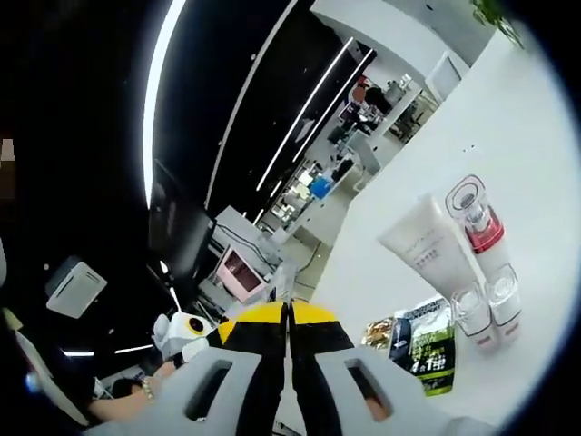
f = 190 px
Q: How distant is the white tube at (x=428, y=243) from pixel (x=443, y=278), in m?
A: Somewhere around 0.044 m.
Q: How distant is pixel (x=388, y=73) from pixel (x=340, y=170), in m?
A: Somewhere around 4.319 m.
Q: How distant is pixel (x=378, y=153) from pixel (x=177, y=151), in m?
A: Somewhere around 2.726 m.
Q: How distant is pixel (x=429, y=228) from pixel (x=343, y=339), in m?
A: Somewhere around 0.117 m.
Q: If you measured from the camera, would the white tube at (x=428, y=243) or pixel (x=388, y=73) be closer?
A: The white tube at (x=428, y=243), I think.
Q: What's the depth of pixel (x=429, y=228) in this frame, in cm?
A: Approximately 12.5 cm.
